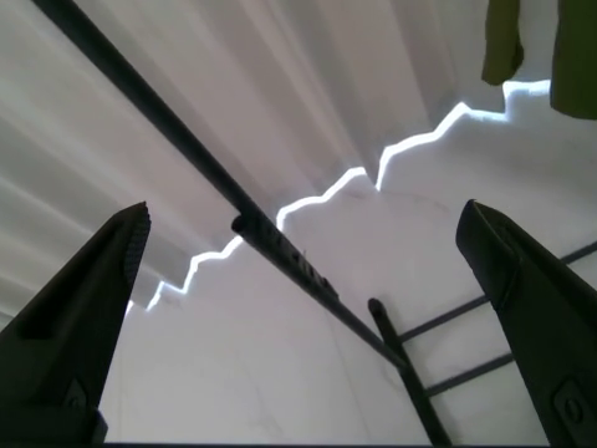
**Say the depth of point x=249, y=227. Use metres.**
Somewhere near 0.466 metres.

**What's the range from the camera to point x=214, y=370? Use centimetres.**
It's 123.3 centimetres away.

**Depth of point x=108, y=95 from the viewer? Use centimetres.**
Its depth is about 92.9 centimetres.

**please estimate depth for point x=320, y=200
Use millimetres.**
Around 1392 millimetres.

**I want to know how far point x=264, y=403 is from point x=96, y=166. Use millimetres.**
About 796 millimetres.

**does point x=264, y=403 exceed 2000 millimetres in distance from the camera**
No

